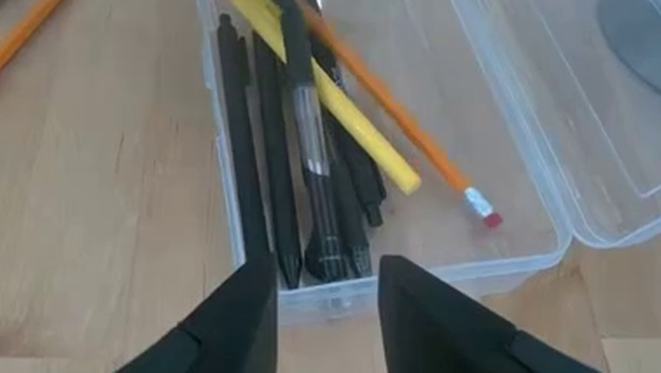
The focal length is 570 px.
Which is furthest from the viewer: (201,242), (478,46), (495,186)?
(478,46)

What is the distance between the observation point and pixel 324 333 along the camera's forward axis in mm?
220

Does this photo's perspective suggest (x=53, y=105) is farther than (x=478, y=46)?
No

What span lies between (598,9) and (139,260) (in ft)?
0.97

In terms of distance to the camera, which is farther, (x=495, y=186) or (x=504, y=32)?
(x=504, y=32)

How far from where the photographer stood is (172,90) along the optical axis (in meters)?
0.27

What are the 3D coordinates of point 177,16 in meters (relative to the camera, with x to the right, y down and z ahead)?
(-0.081, -0.089, 0.293)

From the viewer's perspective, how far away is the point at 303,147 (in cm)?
24.4

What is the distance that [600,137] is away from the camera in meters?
0.30

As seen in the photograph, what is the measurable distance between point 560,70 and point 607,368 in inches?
6.27

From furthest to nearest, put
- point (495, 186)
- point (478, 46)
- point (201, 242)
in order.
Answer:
point (478, 46) → point (495, 186) → point (201, 242)

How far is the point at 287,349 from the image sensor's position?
0.702ft

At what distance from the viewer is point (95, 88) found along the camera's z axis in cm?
26.1

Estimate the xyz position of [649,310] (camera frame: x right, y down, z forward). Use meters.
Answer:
(0.134, 0.052, 0.249)

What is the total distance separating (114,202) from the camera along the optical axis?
9.16 inches

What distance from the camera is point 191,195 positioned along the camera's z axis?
0.789 feet

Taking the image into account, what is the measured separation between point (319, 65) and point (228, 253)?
0.10 meters

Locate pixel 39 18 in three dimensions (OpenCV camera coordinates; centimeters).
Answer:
(-14.6, -8.4, 27.2)

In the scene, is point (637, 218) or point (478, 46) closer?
point (637, 218)

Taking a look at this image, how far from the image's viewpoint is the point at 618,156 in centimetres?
29.1

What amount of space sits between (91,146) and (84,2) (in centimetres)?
9.2

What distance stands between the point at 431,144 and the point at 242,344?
0.672 ft

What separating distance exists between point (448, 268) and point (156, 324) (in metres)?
0.12
